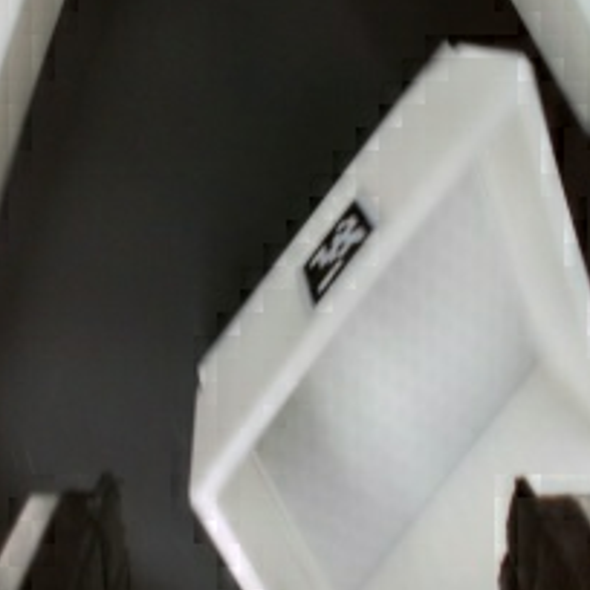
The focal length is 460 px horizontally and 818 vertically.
Of pixel x=365, y=403 and pixel x=582, y=18, the one with the larger depth is pixel x=365, y=403.
